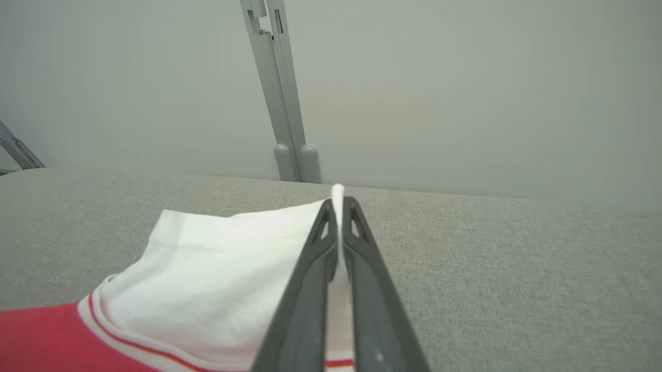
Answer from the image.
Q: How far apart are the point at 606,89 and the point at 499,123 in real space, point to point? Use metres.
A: about 0.168 m
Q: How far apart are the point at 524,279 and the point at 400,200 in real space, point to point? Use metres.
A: about 0.124 m
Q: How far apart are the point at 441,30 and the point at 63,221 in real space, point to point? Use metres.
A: about 0.575 m
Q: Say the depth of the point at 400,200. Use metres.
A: about 0.275 m
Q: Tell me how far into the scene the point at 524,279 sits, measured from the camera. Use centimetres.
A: about 19.0 cm
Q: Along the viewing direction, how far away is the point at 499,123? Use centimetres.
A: about 47.7 cm
